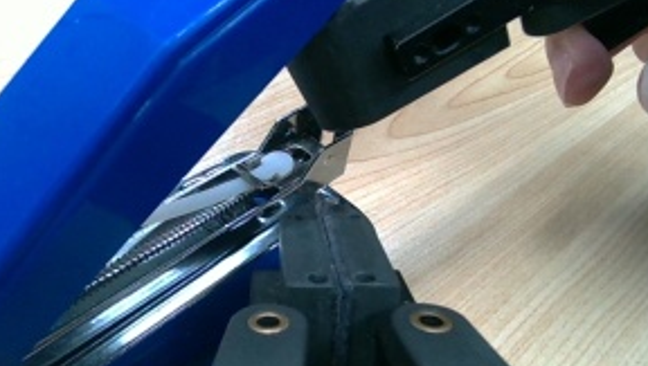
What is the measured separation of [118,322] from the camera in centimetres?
7.8

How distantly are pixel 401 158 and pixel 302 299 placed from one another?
122mm

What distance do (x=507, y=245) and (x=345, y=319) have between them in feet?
0.338

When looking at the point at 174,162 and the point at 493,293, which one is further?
the point at 493,293

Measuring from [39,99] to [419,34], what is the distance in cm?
6.3

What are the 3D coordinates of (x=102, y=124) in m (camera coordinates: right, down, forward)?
(-0.028, -0.007, 0.060)

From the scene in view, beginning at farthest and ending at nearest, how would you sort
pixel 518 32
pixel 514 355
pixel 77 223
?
pixel 518 32
pixel 514 355
pixel 77 223

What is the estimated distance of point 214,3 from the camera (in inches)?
2.59

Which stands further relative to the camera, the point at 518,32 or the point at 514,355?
the point at 518,32

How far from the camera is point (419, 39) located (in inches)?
3.56

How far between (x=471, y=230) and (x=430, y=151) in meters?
0.041

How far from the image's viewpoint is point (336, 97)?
97 millimetres

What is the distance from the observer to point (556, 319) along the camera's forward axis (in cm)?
13.9

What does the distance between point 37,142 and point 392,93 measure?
64mm

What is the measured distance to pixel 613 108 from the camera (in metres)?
0.238

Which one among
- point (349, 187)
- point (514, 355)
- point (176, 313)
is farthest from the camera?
point (349, 187)

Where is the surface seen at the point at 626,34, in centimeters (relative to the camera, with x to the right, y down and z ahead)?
(7.2, -3.5, 12.9)

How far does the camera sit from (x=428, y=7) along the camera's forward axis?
9.1cm

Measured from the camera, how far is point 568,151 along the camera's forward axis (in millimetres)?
205

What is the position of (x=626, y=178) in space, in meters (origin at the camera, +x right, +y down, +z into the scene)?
(0.112, -0.001, 0.197)

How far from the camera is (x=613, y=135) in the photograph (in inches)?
8.64

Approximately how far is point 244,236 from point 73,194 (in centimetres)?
4.0

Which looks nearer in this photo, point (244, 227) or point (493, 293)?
point (244, 227)
